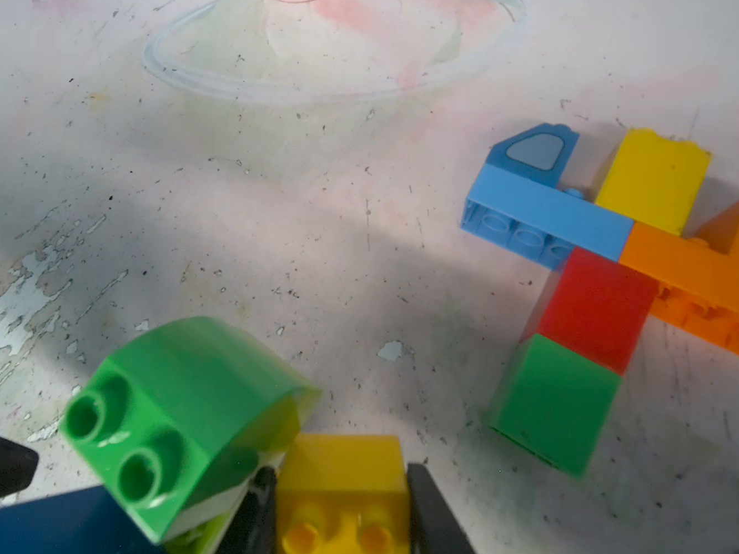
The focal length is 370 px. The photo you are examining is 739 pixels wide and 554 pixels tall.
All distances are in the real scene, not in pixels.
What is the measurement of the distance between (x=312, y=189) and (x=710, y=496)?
8.80 inches

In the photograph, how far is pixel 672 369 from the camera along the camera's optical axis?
0.18 m

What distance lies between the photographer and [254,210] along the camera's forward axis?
22.9cm

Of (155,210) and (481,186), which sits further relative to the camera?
(155,210)

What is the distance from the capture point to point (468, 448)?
6.98 inches

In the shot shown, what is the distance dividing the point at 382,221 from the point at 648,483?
0.522 feet

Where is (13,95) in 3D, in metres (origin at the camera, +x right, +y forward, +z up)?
(-0.311, 0.294, 0.147)

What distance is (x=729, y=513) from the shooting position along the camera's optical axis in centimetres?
16.2

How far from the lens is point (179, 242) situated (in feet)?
0.75

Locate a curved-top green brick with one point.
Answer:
(197, 379)

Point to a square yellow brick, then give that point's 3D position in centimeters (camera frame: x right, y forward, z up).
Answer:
(341,469), at (-0.7, 9.0, -4.2)

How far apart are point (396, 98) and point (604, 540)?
23.2 cm

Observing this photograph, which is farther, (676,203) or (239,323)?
(239,323)

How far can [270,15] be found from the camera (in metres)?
0.28

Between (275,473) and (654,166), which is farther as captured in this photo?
(654,166)

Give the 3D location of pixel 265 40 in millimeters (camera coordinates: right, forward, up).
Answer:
(-79, 271, 166)

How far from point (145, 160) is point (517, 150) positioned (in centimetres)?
24.1

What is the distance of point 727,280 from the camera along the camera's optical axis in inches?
6.16

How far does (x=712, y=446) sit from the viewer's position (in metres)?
0.17
